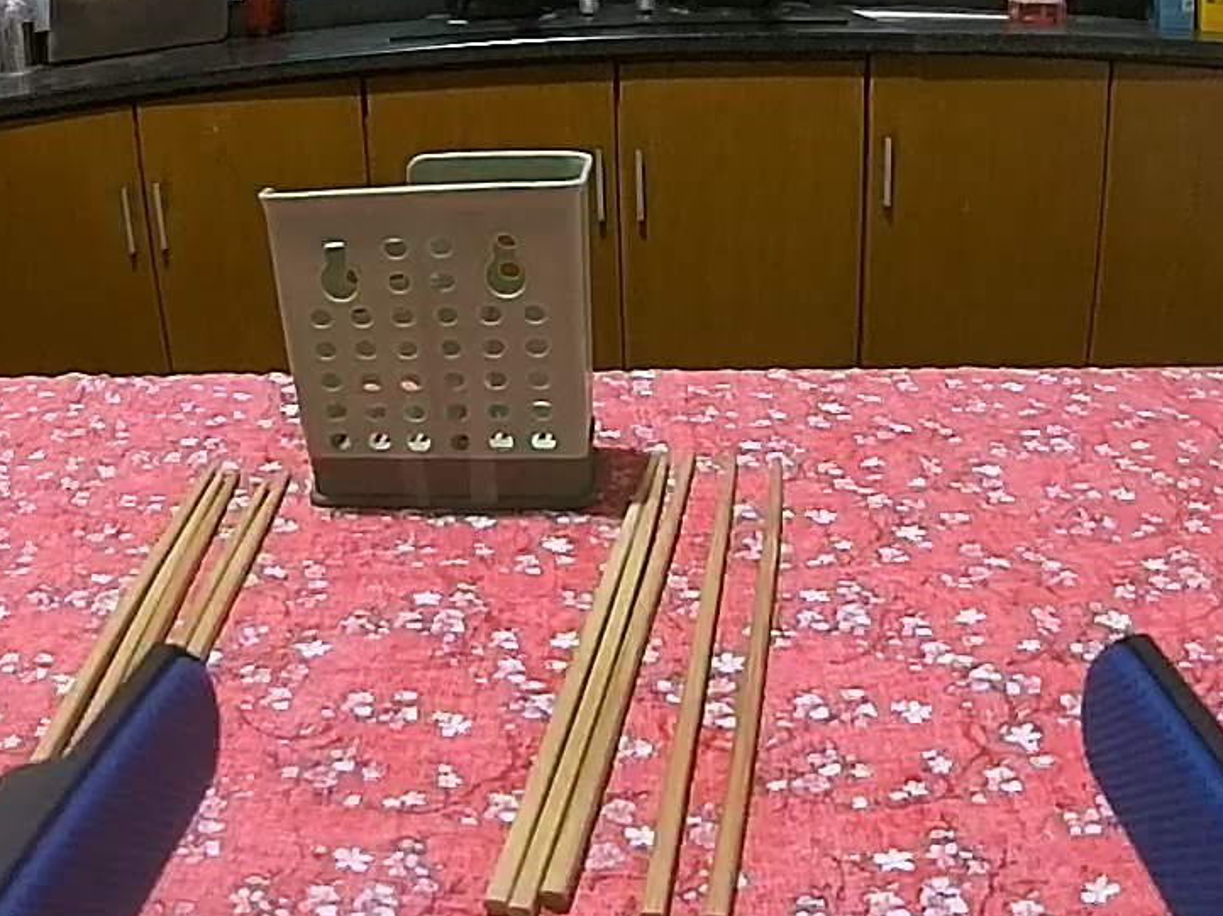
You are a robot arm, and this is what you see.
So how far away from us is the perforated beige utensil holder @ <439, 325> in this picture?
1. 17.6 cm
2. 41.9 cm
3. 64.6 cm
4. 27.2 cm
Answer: 2. 41.9 cm
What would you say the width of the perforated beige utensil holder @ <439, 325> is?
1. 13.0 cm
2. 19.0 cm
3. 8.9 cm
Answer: 1. 13.0 cm
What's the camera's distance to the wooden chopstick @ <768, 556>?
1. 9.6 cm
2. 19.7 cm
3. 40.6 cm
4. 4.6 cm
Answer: 3. 40.6 cm
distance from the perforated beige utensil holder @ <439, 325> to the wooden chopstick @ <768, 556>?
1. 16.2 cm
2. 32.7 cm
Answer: 1. 16.2 cm
